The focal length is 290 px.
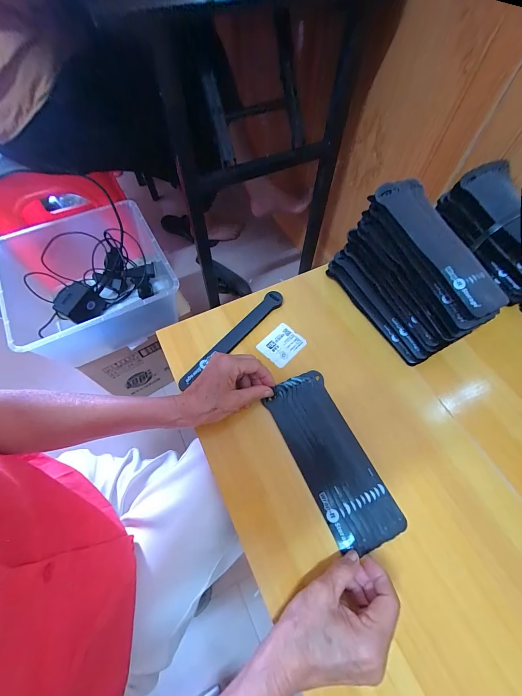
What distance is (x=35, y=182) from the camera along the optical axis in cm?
71.2

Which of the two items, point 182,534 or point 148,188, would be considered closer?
point 182,534

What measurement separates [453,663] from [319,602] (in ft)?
0.480

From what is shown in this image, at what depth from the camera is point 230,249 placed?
1.268m

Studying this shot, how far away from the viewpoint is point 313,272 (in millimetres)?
473

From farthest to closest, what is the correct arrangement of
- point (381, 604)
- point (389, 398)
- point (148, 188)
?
1. point (148, 188)
2. point (389, 398)
3. point (381, 604)

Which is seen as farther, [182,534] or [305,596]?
[182,534]

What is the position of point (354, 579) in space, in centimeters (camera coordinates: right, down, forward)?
(9.0, 22.4, 27.6)

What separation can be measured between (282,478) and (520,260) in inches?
17.99

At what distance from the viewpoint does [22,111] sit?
1.878 feet

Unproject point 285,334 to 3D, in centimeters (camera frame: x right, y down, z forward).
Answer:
(3.6, -1.9, 41.8)

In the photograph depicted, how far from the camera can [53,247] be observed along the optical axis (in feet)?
2.168

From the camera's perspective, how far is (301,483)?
12.70 inches

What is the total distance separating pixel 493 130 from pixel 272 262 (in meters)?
0.861

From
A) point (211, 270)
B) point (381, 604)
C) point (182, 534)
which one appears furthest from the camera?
point (211, 270)

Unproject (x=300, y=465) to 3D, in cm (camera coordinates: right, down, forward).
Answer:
(4.7, 13.7, 33.5)

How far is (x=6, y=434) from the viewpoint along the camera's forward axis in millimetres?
279

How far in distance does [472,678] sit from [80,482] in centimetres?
44.4

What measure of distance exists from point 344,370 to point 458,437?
155 mm

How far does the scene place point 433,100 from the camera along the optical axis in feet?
1.747

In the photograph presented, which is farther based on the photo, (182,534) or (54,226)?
(54,226)

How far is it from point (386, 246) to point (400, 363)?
0.533 feet

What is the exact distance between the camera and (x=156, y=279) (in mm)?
729
